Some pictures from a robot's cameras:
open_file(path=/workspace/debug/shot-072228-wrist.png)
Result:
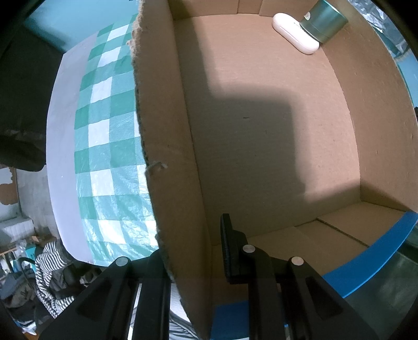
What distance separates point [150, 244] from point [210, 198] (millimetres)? 88
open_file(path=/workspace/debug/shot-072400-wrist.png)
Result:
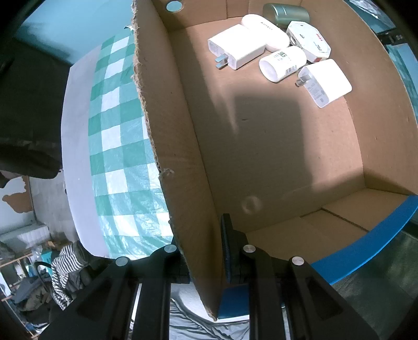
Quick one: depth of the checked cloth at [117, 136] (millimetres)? 186
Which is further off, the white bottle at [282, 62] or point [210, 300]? white bottle at [282, 62]
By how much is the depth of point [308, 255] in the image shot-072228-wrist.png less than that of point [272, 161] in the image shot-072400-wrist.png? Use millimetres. 63
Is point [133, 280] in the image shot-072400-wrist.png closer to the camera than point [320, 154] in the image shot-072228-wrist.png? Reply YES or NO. YES
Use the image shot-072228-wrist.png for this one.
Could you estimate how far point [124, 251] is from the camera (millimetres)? 163
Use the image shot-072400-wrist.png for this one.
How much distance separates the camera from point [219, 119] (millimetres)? 163
